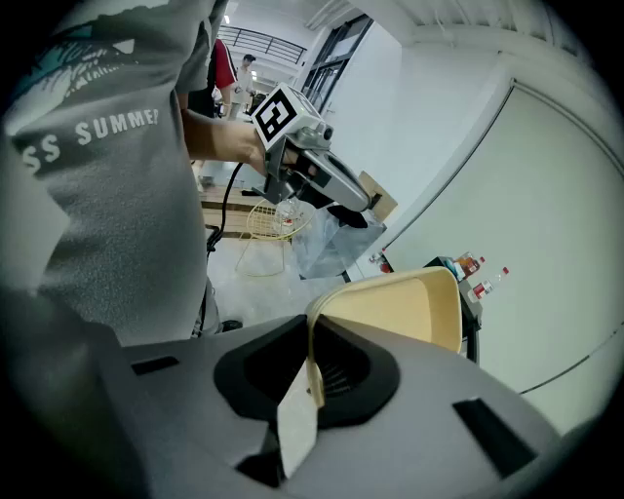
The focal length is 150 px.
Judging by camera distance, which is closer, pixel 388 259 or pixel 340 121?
pixel 388 259

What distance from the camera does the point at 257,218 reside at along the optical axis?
5.372 ft

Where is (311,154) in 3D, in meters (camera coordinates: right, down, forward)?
(-0.001, -0.125, 0.179)

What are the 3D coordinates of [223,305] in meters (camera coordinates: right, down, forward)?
(-0.711, 0.471, 1.029)

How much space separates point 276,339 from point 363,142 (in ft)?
6.45

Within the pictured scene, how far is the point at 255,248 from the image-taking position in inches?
59.33

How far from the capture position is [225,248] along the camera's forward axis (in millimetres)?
1338

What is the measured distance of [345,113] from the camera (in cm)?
165.4

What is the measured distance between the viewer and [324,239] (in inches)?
45.19

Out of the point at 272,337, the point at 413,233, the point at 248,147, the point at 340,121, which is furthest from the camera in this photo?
the point at 340,121

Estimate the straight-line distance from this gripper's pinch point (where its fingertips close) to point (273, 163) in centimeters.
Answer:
20.2

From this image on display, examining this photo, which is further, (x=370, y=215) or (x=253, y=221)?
(x=253, y=221)

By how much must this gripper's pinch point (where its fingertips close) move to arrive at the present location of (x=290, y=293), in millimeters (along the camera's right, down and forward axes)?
(-205, 392, 1237)

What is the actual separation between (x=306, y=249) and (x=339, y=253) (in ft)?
1.04

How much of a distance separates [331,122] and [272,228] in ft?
6.47

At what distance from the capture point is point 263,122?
17.5 cm

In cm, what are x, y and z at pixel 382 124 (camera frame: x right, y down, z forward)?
(73.9, -129.5, 119.5)

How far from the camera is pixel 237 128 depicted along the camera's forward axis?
0.20 meters

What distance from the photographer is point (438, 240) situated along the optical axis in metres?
1.03

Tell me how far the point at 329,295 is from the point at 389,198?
136.2 centimetres

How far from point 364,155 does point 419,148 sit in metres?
0.65

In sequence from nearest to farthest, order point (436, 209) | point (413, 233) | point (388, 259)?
point (436, 209), point (413, 233), point (388, 259)

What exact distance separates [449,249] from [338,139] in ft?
6.36

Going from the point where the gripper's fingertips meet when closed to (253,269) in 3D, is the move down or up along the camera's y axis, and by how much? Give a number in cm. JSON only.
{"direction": "down", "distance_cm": 16.4}

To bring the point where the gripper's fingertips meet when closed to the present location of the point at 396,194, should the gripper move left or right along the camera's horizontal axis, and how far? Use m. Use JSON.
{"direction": "right", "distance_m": 0.749}

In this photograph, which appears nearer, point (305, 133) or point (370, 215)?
point (305, 133)

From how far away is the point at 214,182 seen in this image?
1556 mm
